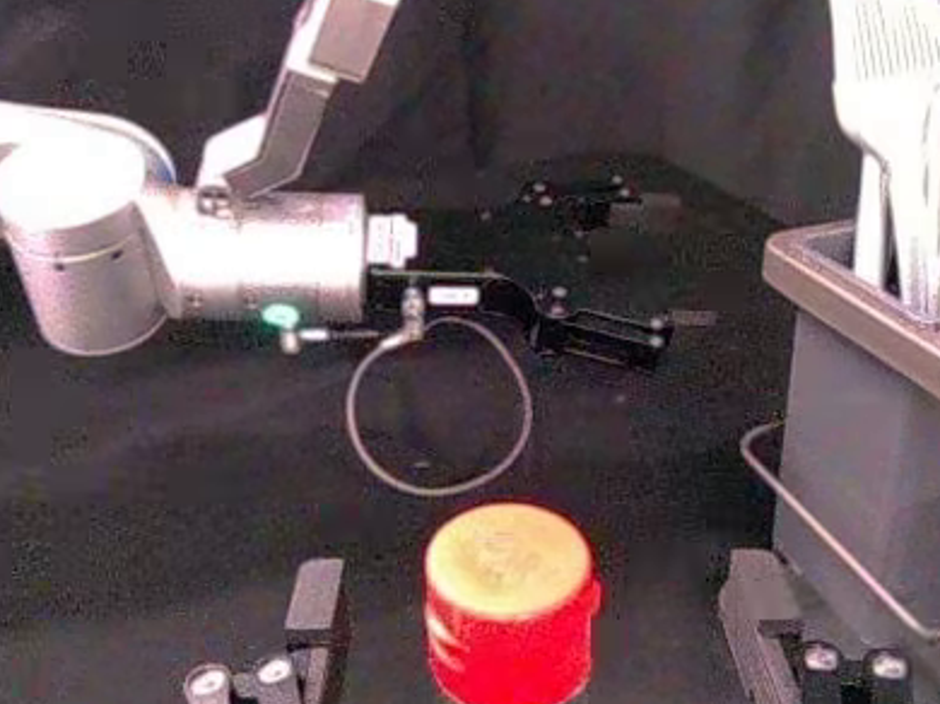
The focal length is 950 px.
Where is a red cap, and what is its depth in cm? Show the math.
Location: (514, 594)
Edges: (425, 611), (596, 611)
Apparent span = 596 - 425 = 171 px
True span: about 2.9 cm
Depth = focal length * true span / apparent span = 950 * 2.9 / 171 = 16.1 cm
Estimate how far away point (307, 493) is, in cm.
44.9
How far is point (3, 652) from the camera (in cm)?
36.5
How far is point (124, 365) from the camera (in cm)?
56.2
